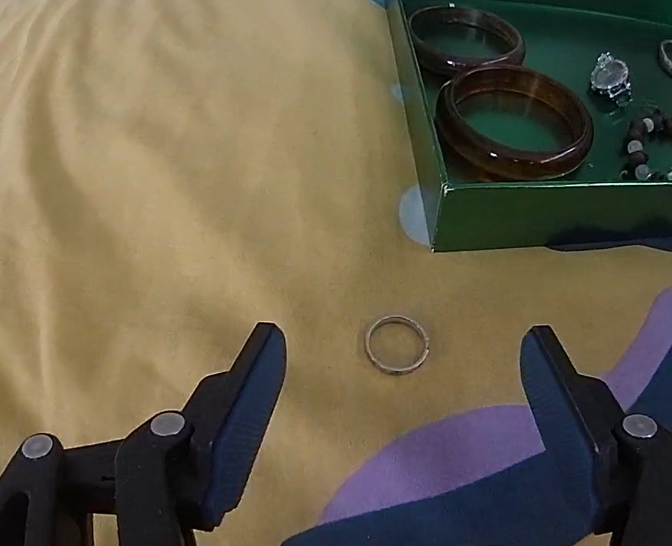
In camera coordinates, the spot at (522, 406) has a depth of 0.136 m.
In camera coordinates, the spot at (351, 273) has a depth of 0.168 m.
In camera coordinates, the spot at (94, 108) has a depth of 0.226 m.
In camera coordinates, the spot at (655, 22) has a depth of 0.279 m.
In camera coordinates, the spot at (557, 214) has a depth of 0.154 m.
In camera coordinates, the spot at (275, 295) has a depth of 0.164 m.
